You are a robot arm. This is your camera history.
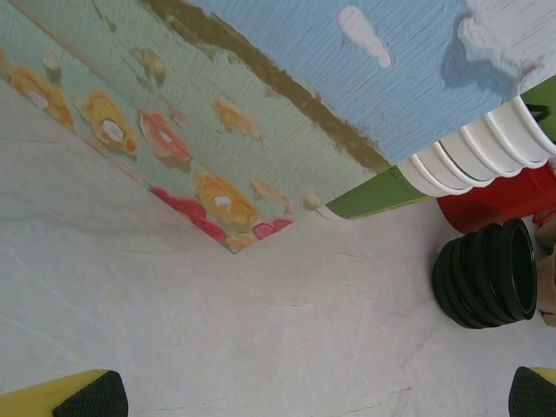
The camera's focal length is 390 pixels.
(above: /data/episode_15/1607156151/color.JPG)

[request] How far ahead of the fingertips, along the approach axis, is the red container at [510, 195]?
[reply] approx. 11.3 inches
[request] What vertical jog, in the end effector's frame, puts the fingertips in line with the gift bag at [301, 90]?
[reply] up: 2.3 inches
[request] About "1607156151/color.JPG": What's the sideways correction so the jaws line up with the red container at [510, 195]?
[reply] right: 7.4 inches
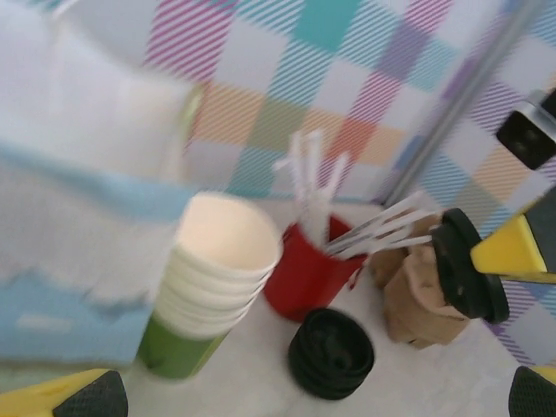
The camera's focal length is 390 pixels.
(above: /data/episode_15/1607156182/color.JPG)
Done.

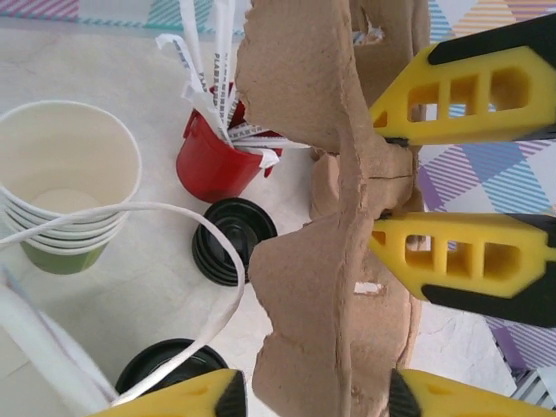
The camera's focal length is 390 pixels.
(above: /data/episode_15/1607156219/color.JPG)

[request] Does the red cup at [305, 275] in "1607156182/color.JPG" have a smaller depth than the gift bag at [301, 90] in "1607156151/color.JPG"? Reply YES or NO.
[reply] NO
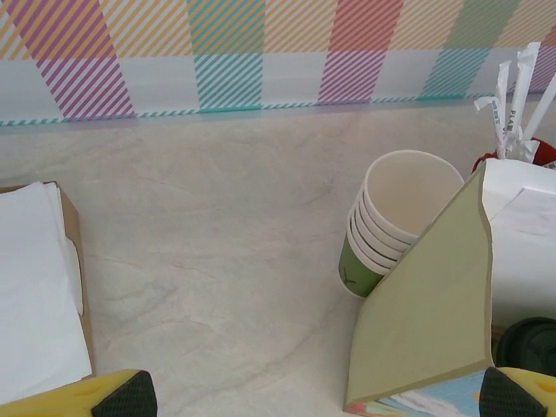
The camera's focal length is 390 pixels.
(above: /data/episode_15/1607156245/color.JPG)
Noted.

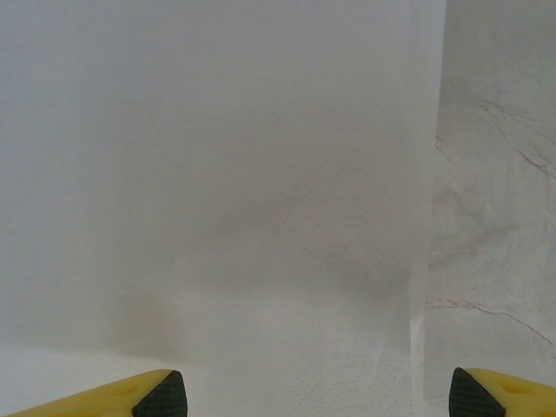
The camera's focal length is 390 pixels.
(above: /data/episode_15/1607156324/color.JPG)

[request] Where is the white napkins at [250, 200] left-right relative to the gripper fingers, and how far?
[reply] left: 1.0 inches
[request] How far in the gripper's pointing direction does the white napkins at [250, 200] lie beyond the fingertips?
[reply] approx. 3.1 inches
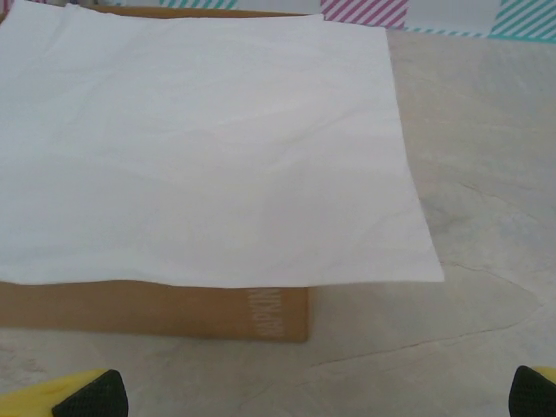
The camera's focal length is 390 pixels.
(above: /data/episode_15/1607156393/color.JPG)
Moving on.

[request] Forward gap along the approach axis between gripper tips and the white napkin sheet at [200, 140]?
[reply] approx. 4.0 inches
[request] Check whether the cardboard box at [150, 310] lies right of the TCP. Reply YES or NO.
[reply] NO
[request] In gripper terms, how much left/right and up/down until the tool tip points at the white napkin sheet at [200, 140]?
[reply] left: 1.9 inches; up: 1.5 inches
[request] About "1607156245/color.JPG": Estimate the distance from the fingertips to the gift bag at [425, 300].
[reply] approx. 6.4 inches
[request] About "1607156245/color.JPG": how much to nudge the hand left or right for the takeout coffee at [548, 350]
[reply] right: 7.5 inches
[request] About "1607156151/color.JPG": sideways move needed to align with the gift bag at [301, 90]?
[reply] left: 0.2 inches
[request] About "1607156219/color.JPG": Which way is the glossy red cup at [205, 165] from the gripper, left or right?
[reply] left
